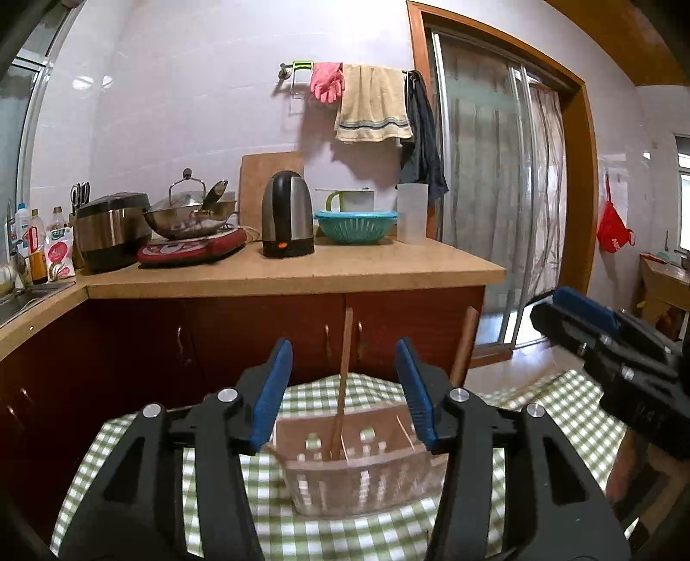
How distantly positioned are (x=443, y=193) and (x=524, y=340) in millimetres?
1407

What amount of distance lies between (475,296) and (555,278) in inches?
70.00

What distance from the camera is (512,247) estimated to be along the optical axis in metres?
1.472

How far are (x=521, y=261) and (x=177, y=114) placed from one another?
2071 mm

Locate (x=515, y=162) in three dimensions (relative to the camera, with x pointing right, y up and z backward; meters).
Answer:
(1.101, 0.751, -1.335)

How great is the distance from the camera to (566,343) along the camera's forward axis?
100mm

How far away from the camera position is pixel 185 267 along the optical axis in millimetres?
615

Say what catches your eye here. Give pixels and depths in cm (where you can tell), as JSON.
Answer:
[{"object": "cloth stand red-brown cabinets", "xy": [267, 336], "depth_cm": 57.7}, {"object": "thicker wooden handle", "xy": [463, 345]}, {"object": "teal colander", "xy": [355, 225], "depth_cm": 81.6}, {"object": "rice cooker", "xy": [112, 228]}, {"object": "pale pink perforated utensil basket", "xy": [358, 478], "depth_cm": 18.5}, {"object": "green checked cloth", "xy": [95, 460]}]

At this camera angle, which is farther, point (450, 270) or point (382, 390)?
point (450, 270)

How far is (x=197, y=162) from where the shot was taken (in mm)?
932

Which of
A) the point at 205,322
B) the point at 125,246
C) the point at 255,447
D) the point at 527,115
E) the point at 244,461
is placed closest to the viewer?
the point at 255,447

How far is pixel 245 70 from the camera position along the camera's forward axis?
840mm

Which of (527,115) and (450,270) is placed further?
(527,115)

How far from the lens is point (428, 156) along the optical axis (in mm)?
947

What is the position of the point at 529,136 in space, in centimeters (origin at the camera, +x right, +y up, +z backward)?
(114.1, 87.8, -116.7)

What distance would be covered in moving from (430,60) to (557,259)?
1.739 m

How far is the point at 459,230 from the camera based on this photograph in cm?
144.2

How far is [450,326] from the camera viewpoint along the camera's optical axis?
2.081 ft
